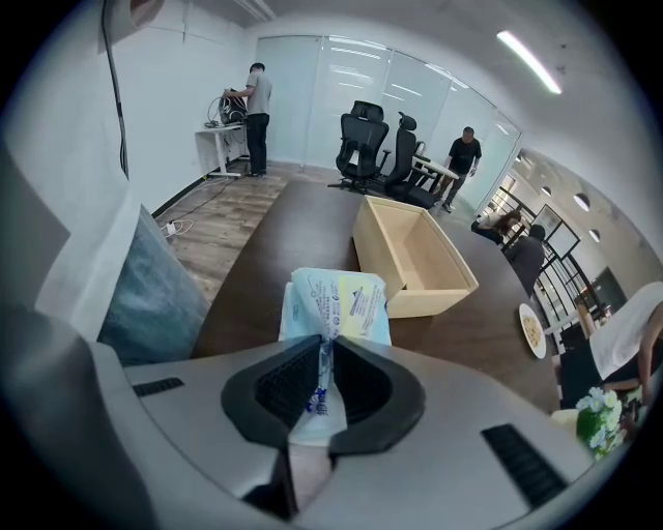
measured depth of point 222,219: 57 inches.
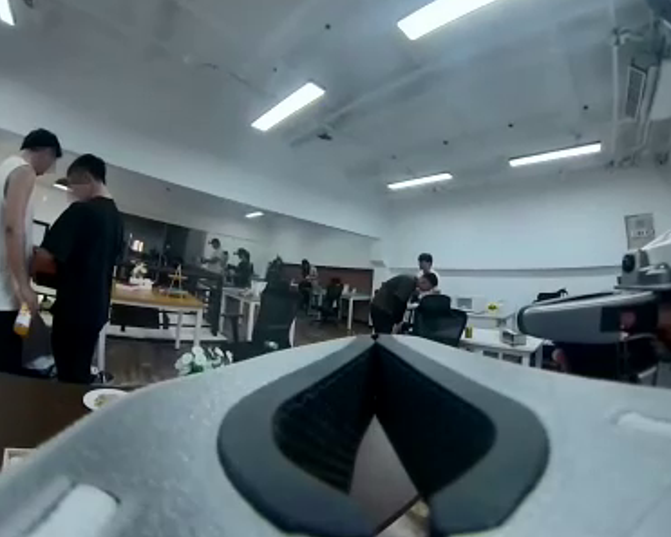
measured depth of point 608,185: 118 inches.
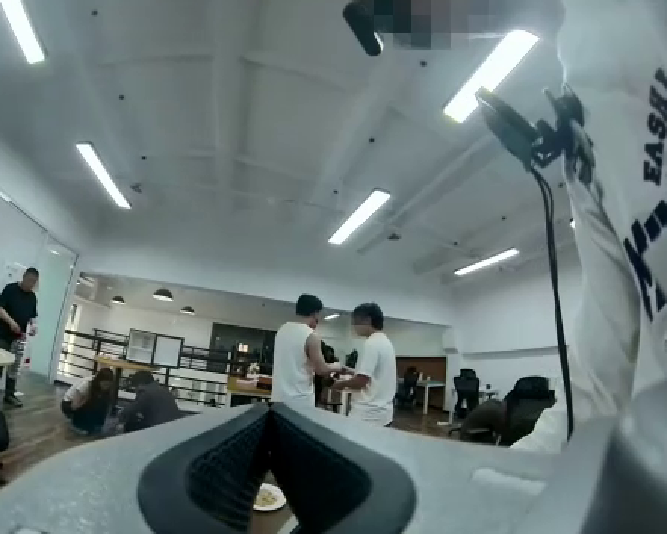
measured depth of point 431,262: 208 inches.
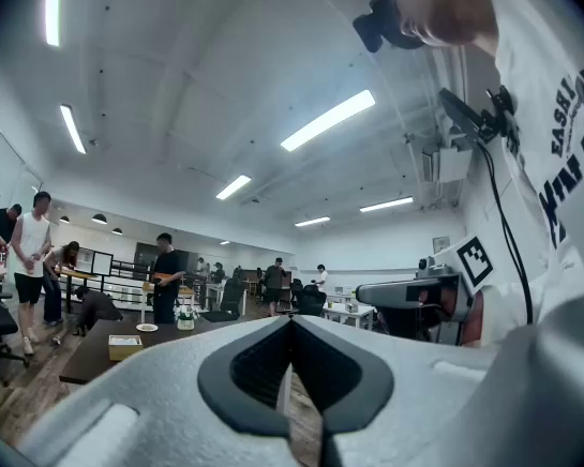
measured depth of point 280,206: 209 inches.
